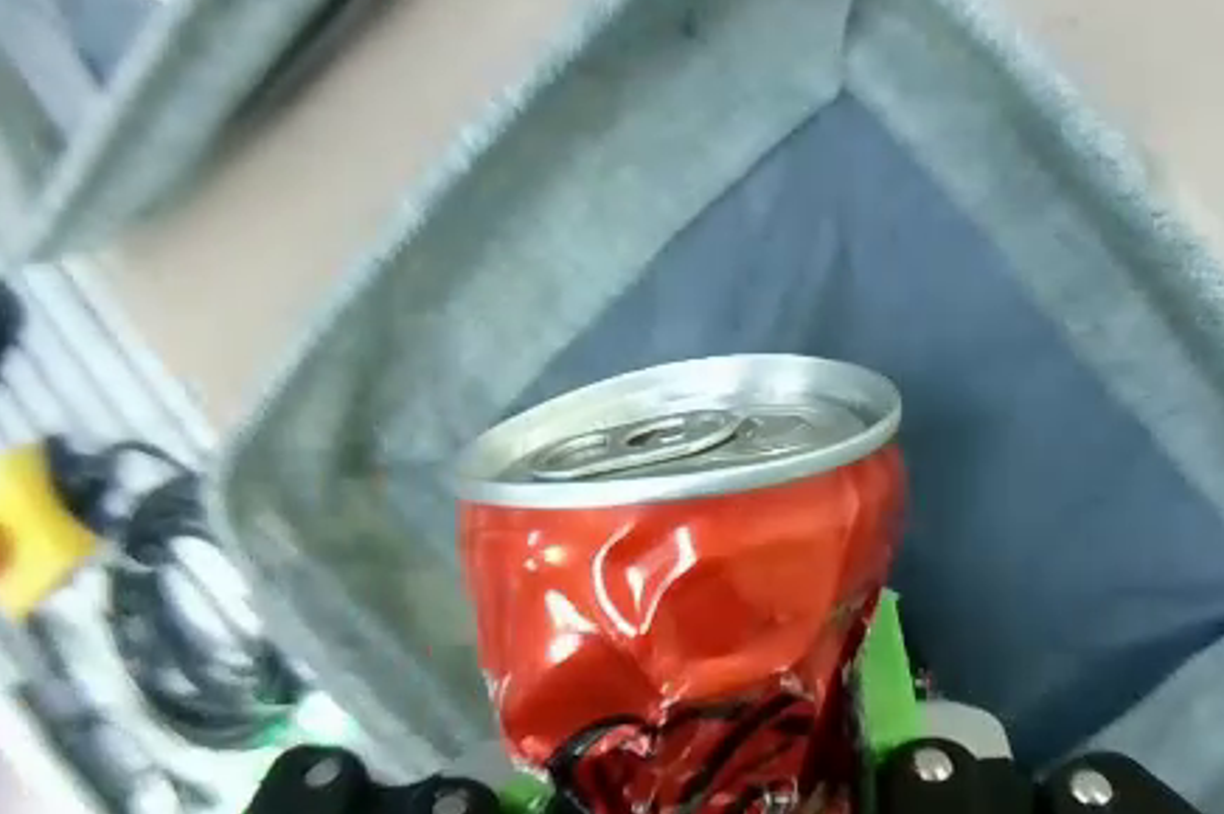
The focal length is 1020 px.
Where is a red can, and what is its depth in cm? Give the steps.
Location: (680, 529)
Edges: (493, 689), (849, 672)
Apparent size = √((849 − 493)² + (689 − 672)²) = 356 px
Actual size ≈ 4.4 cm
Depth = focal length × actual size / apparent size = 1020 × 4.4 / 356 = 12.6 cm
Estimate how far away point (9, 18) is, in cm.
28.5
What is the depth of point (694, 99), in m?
0.26
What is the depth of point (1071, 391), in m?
0.28
